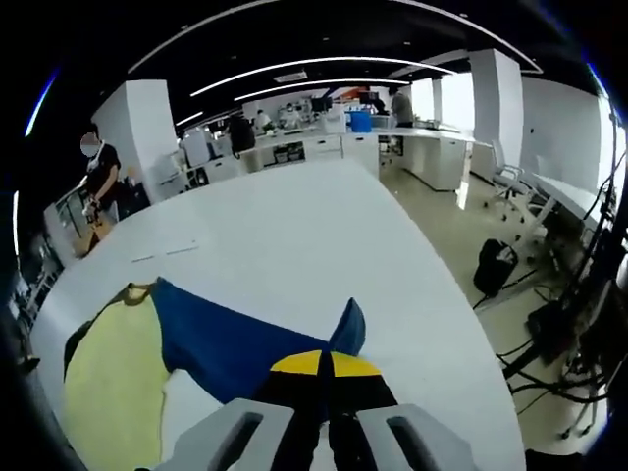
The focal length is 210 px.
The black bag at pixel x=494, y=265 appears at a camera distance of 0.935 meters.
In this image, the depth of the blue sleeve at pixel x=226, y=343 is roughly 0.212 meters.
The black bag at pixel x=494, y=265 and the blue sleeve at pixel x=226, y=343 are 1.357 meters apart.
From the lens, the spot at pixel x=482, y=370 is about 0.147 meters away.
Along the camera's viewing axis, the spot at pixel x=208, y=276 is 0.322 meters out.
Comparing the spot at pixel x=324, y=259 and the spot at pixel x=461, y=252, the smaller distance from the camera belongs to the spot at pixel x=324, y=259.
